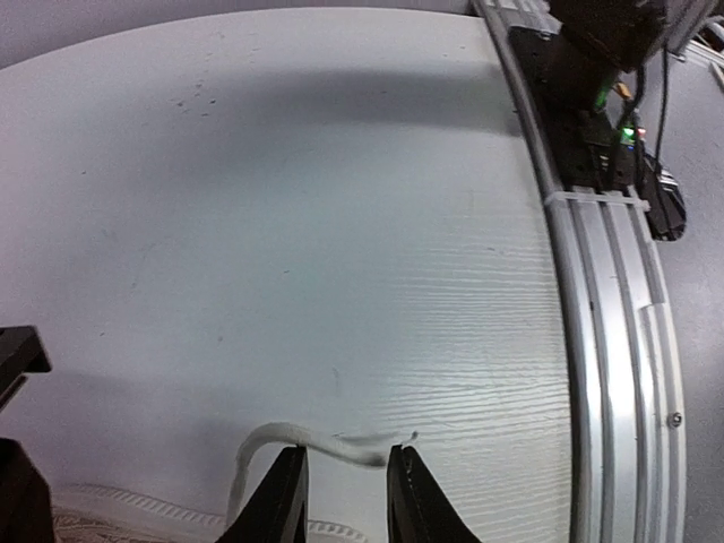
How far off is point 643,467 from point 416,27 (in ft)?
1.409

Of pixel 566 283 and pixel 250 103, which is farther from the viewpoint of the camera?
pixel 250 103

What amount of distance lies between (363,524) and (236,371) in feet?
0.383

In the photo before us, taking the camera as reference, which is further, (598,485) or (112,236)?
(112,236)

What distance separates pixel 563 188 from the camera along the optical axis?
0.844ft

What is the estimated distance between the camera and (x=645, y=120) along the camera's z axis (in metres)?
0.295

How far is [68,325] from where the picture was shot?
0.224m

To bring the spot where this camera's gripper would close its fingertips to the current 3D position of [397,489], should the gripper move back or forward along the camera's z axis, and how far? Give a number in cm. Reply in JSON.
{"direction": "back", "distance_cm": 1.9}

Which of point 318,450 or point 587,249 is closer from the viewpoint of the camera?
point 318,450

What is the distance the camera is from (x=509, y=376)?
8.52 inches

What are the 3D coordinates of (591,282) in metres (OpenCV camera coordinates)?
(0.164, 0.012, 0.230)

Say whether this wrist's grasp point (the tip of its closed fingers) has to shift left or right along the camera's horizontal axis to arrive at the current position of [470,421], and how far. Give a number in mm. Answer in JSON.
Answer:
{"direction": "right", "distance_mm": 69}

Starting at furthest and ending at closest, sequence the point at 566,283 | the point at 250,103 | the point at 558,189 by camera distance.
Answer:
the point at 250,103 > the point at 558,189 > the point at 566,283

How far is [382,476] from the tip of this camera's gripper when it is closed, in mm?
123

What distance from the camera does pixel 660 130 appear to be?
0.291 meters

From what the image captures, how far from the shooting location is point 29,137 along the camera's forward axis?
11.71 inches

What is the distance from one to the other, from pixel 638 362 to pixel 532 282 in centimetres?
9.6

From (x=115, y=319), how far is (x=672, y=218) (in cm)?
44.1

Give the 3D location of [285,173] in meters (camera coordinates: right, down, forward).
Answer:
(-0.048, -0.065, 0.270)

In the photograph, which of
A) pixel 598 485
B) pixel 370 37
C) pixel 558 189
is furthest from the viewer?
pixel 370 37

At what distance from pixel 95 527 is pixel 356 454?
0.506 ft

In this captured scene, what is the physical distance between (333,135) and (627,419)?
0.956 feet

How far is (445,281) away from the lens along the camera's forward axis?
0.240 metres

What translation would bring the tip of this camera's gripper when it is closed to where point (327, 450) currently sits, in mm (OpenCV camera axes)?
(-14, 54, 107)

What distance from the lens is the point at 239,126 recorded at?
0.948 ft

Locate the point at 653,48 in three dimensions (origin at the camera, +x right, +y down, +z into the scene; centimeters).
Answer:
(20.0, -14.4, 17.3)

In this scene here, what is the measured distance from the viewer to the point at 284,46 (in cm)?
32.9
